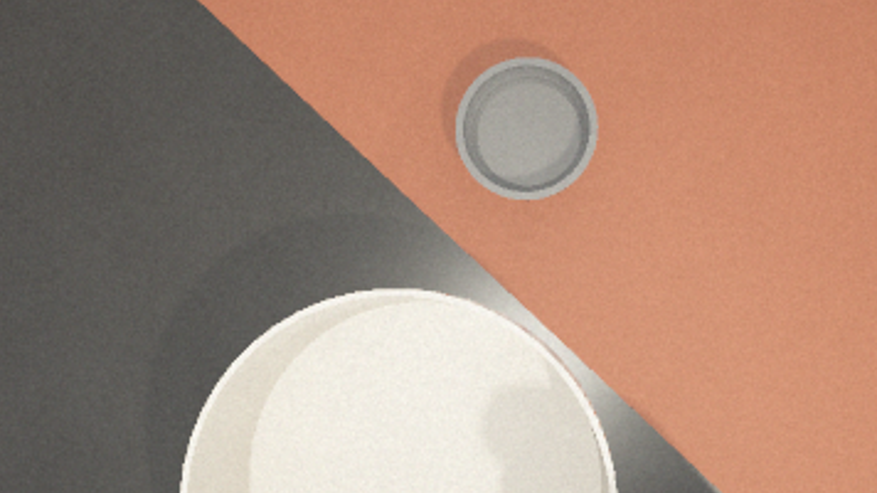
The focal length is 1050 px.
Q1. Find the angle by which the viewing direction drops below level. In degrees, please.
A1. 81

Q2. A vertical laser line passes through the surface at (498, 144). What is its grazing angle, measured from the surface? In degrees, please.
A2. 90

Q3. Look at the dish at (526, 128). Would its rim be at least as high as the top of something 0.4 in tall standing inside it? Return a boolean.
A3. true

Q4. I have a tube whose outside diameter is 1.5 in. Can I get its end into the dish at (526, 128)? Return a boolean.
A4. true

